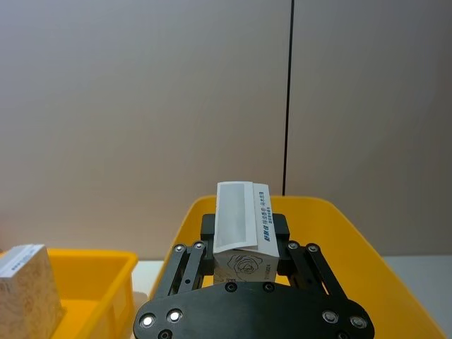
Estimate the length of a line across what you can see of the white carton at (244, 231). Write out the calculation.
Real size ≈ 3.3 cm
Edges: (215, 232), (274, 230)
Apparent size = √((274 − 215)² + (232 − 230)²) = 59 px
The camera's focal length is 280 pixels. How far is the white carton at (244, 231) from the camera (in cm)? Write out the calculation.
Distance = focal length × real size ÷ apparent size = 280 × 3.3 ÷ 59 = 15.7 cm
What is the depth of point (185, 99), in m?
0.407
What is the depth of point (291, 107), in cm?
41.4
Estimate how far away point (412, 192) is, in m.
0.453
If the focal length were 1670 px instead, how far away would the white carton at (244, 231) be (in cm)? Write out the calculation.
Distance = focal length × real size ÷ apparent size = 1670 × 3.3 ÷ 59 = 93.4 cm
